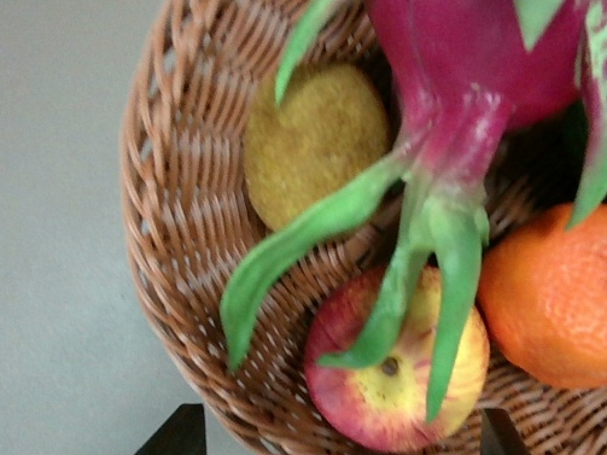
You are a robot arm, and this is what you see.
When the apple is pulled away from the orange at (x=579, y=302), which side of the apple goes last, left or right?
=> right
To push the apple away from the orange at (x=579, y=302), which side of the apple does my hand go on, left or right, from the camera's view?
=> right
